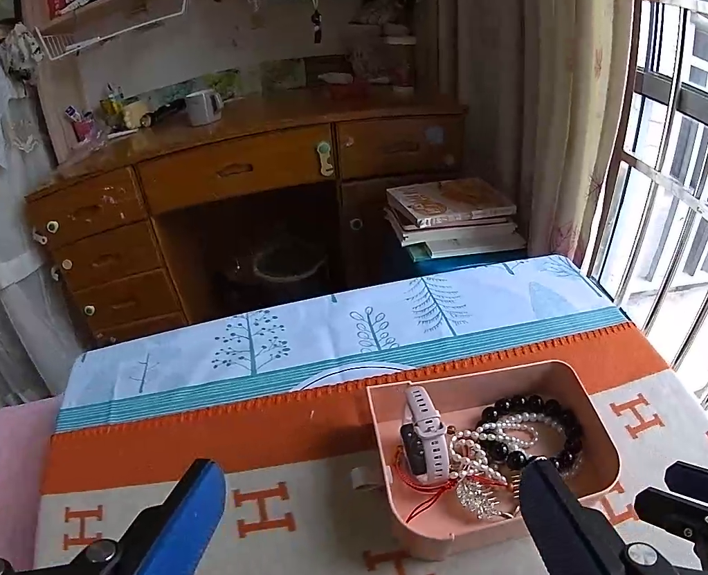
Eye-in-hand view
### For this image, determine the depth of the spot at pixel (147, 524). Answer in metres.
0.078 metres

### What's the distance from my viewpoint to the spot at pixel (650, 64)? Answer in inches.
26.1 inches

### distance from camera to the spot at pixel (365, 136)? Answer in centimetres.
101.4 centimetres

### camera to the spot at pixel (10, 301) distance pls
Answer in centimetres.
92.0 centimetres

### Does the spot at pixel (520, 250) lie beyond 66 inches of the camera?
no

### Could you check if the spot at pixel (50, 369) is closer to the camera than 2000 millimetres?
yes

